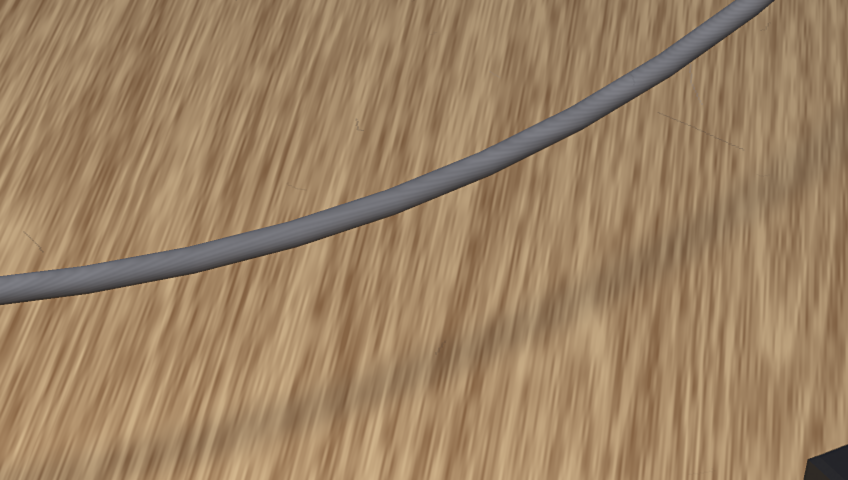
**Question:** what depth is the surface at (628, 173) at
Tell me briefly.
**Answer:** The camera is separated from the surface at (628, 173) by 89.6cm.

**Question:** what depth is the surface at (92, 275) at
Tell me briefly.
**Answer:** The camera is separated from the surface at (92, 275) by 50.8cm.

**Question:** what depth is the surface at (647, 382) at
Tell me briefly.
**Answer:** The camera is separated from the surface at (647, 382) by 80.2cm.

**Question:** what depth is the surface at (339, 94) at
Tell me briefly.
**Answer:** The camera is separated from the surface at (339, 94) by 92.4cm.

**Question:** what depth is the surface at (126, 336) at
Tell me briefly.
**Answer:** The camera is separated from the surface at (126, 336) by 80.1cm.

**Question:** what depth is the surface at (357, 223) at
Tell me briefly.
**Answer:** The camera is separated from the surface at (357, 223) by 53.9cm.

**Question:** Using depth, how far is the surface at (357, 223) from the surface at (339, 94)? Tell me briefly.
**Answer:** The distance separating the surface at (357, 223) and the surface at (339, 94) is roughly 38.8cm.

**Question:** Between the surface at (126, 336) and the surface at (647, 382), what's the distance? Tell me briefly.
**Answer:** The surface at (126, 336) and the surface at (647, 382) are 16.0cm apart.

